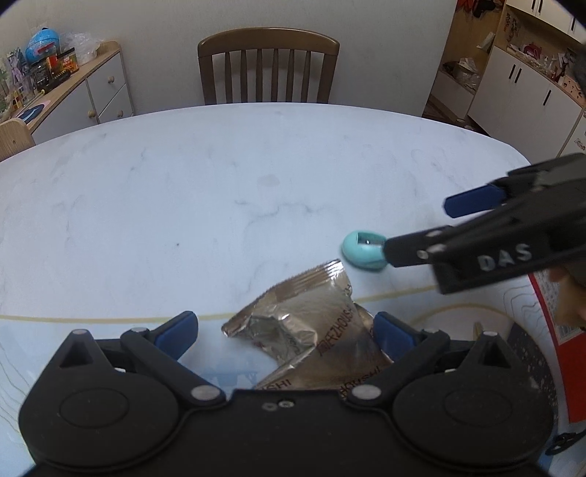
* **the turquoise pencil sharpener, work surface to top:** 20 millimetres
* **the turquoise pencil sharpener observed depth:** 197 millimetres
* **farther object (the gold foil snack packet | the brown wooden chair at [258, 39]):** the brown wooden chair
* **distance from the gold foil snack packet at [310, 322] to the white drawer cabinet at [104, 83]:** 905 millimetres
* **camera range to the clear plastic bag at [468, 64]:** 1724 millimetres
